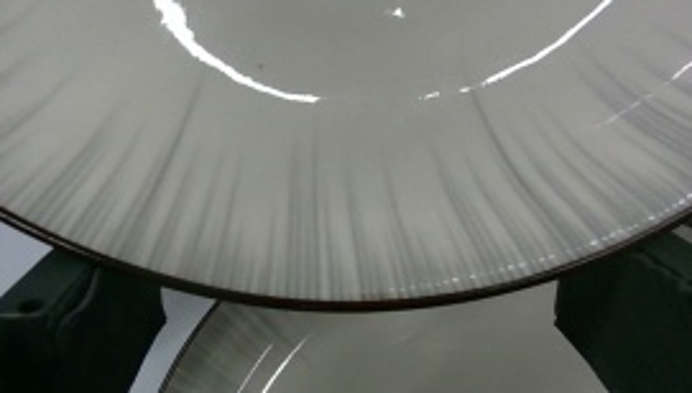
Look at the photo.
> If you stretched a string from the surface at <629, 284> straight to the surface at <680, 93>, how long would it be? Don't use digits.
three centimetres
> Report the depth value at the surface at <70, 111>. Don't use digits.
eight centimetres
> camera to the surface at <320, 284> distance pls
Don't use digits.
eight centimetres
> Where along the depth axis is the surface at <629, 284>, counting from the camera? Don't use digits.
eight centimetres
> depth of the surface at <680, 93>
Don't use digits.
nine centimetres
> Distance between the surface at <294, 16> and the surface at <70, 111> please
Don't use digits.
four centimetres
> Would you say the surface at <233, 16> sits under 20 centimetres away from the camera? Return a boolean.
true
